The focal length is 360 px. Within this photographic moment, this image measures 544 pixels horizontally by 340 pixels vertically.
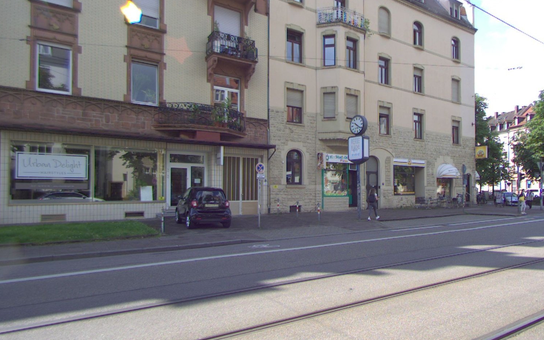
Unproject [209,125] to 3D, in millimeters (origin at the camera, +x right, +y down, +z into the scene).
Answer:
(-2964, -2031, 17561)

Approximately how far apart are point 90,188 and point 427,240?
44.4 feet

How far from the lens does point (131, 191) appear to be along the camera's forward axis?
1929 cm

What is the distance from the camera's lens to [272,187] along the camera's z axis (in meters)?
20.2

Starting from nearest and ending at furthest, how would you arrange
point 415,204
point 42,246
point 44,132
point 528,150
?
point 42,246 → point 44,132 → point 415,204 → point 528,150

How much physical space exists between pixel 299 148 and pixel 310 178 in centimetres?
186

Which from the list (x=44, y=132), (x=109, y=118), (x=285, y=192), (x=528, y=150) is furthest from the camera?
(x=528, y=150)

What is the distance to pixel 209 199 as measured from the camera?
542 inches

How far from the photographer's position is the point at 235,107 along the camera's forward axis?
19699mm

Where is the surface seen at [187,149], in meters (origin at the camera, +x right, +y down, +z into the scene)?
(-4.25, -0.97, 18.52)

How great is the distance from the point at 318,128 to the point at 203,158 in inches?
284

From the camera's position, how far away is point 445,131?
28.7 m

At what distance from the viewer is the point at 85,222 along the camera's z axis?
41.3 feet

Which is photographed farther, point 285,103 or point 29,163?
point 285,103

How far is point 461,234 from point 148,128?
13.8m

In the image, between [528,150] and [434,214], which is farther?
[528,150]

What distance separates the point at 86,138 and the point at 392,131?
19305 millimetres

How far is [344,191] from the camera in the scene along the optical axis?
74.7ft

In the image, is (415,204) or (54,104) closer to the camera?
(54,104)

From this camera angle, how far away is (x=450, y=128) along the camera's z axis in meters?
29.7

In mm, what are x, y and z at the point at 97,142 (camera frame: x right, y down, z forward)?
(-7409, -1126, 15968)

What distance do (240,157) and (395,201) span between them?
40.6 feet

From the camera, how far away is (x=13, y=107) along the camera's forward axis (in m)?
14.6
